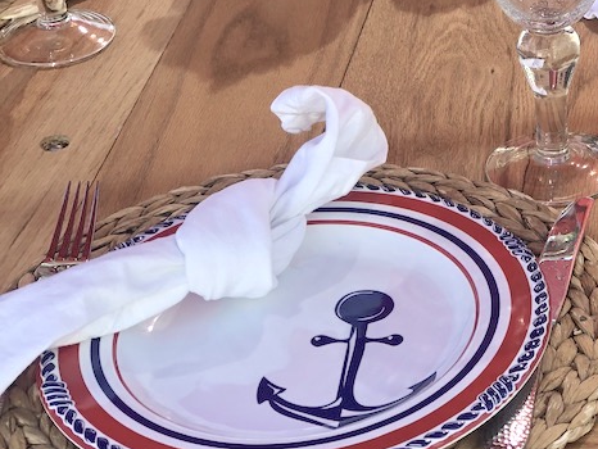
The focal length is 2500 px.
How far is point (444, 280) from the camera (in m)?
1.306
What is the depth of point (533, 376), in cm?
123.6
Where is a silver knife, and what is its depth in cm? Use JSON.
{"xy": [557, 281], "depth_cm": 130.0}
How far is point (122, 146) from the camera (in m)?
1.494
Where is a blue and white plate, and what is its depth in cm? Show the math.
Location: (316, 357)
Edges: (67, 435), (544, 286)
Size in pixels = √((544 - 67)² + (435 - 286)²) = 500 px
Actual size ≈ 25.2 cm
Depth = focal length × actual size / size in pixels = 2500 × 25.2 / 500 = 126.0 cm
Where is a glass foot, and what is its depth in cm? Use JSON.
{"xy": [557, 169], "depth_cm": 143.3}
